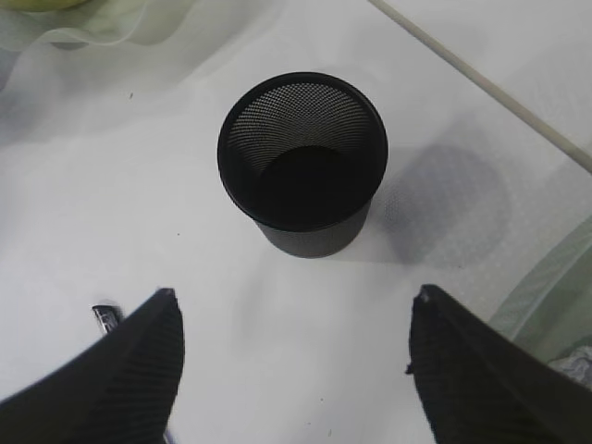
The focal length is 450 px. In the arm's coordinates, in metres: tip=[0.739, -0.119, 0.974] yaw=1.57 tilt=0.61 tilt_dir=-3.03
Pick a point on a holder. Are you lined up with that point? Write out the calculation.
Holder: at (304, 162)
Where the gripper would land if it went straight down: (310, 292)
Offset right in the image ≈ -0.002 m
Offset up in the image ≈ 0.090 m
Image right, in the arm's axes = (cos(yaw), sin(yaw)) = (cos(1.57), sin(1.57)) = (0.001, 1.000)
Image up, in the arm's axes = (-sin(yaw), cos(yaw)) = (-1.000, 0.001)
Move = offset right × image right + offset up × image up = -0.002 × (0.001, 1.000) + 0.090 × (-1.000, 0.001) = (-0.090, -0.002) m
New position = tip + move = (0.739, -0.119) + (-0.090, -0.002) = (0.649, -0.121) m
Distance to move = √((-0.090)² + (-0.002)²) = 0.090 m
Lined up (within 0.02 m)? 0.090 ≥ 0.02, so no
